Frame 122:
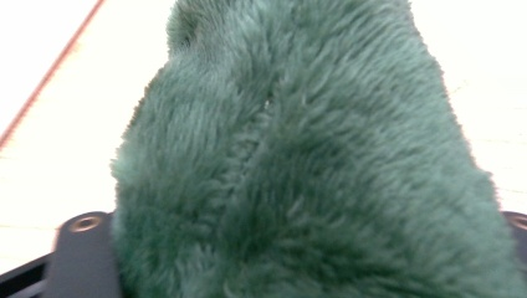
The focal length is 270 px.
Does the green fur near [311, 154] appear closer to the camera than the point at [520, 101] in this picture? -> yes
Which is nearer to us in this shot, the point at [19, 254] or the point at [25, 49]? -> point at [19, 254]
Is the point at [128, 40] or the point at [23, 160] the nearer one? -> point at [23, 160]
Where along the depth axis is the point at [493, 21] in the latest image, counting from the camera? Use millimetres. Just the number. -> 141
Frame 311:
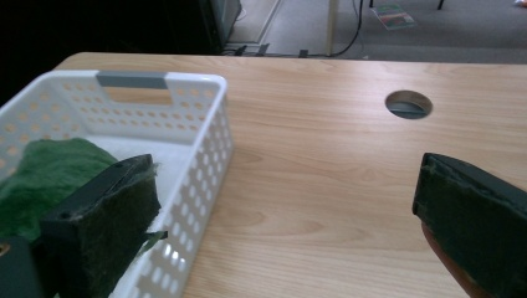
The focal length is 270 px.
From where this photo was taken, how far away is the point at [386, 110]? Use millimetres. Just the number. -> 297
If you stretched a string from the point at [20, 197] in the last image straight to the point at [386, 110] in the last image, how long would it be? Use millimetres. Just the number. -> 333
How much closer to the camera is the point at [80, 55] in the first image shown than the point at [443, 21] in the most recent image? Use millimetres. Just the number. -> 1391
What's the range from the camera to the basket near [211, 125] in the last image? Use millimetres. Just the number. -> 212
